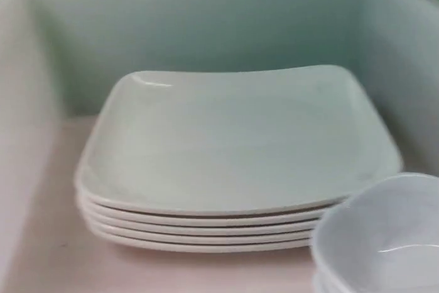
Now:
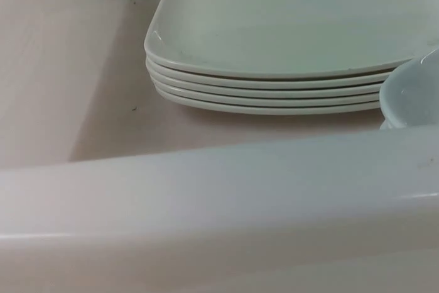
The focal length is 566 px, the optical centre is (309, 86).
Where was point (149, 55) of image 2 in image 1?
[82, 191]
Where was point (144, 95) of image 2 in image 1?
[72, 231]
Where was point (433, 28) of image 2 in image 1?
[359, 161]
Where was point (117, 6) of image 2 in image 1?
[46, 133]
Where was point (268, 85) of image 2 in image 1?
[204, 223]
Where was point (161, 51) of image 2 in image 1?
[94, 188]
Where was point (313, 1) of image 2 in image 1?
[246, 131]
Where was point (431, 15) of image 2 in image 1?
[357, 147]
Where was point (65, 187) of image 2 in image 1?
out of view
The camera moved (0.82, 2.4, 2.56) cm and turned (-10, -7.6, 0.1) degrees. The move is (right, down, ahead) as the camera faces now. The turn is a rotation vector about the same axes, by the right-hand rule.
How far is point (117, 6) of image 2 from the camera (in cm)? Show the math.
In image 1: (46, 133)
Lens distortion: small
Without the rotation = (46, 133) rotated by (10, 7.6, -0.1) degrees = (132, 34)
Shift in y = 34 - 6 = 28 px
Pixels from centre = 34 - 86 = -52 px
Depth = (focal length * move down - pixels from centre * move ahead) / shift = (566 * 2.4 - (-52) * 2.56) / 28 = (1358.4 - (-133.12)) / 28 = 1491.52 / 28 = 53.3 cm
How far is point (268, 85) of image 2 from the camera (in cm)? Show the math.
In image 1: (204, 223)
Lens distortion: small
Without the rotation = (204, 223) rotated by (10, 7.6, -0.1) degrees = (282, 120)
Shift in y = 120 - 85 = 35 px
Pixels from centre = 120 - 86 = 34 px
Depth = (focal length * move down - pixels from centre * move ahead) / shift = (566 * 2.4 - 34 * 2.56) / 35 = (1358.4 - 87.04) / 35 = 1271.36 / 35 = 36.3 cm
